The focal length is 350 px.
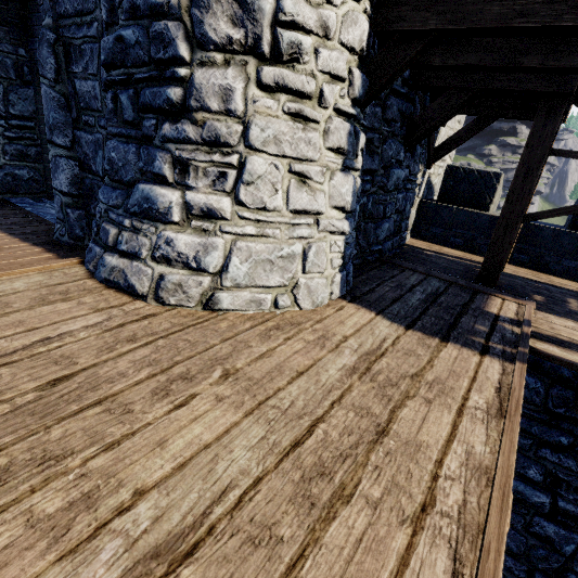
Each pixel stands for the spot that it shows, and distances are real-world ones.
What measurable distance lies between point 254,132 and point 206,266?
1.40m

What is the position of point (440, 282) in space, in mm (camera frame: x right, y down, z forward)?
(2627, -115, 5872)

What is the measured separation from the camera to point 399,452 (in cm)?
235

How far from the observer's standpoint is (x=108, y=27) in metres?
3.95

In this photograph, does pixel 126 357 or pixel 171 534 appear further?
pixel 126 357

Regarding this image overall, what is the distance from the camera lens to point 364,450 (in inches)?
92.1

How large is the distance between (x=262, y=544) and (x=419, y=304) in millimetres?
3836

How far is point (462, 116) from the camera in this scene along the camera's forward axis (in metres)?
9.90

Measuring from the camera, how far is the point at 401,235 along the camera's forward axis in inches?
310

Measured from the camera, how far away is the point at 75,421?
89.6 inches

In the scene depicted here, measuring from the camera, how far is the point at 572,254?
7499mm

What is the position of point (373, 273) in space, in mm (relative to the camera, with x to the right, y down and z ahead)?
(1444, -259, 5814)

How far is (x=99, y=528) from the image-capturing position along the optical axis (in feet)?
5.69

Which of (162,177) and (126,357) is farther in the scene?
(162,177)

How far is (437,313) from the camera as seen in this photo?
4607 millimetres

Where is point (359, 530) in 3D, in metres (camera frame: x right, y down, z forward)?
(0.38, 1.28, 1.83)

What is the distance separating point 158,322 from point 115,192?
1877 millimetres

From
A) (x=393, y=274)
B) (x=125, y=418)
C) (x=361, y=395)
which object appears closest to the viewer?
(x=125, y=418)

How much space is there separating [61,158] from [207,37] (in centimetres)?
329

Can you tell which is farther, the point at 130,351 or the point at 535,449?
the point at 535,449

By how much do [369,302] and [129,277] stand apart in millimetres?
2963

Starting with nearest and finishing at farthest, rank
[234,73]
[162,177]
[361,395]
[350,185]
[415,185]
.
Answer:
[361,395] < [234,73] < [162,177] < [350,185] < [415,185]

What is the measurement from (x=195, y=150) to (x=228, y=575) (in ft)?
11.0
